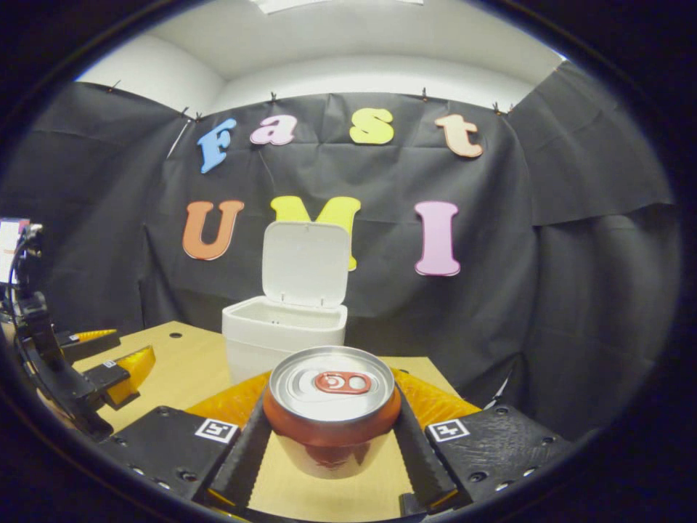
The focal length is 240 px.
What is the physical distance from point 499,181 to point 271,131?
3.401 ft

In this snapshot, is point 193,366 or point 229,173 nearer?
point 193,366

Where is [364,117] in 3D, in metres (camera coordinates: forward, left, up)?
(0.863, -0.086, 0.744)

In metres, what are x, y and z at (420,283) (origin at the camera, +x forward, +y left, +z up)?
(0.767, -0.249, -0.084)

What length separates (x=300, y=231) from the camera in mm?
483

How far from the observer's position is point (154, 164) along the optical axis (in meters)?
0.816

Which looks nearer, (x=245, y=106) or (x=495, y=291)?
(x=495, y=291)

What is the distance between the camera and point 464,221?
749mm

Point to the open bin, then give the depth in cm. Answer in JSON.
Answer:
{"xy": [284, 330], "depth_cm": 30.8}

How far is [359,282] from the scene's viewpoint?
80.4 cm

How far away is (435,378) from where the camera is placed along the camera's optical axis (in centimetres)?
62.0

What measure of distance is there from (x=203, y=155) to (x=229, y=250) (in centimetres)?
64.1

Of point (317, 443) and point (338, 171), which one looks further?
point (338, 171)

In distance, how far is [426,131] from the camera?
809mm

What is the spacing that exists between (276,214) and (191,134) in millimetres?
912

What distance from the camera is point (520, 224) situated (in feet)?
2.323

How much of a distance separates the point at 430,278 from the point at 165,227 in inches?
47.37

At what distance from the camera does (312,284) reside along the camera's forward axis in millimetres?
485

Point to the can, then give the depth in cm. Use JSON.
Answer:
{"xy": [332, 411], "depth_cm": 7.5}
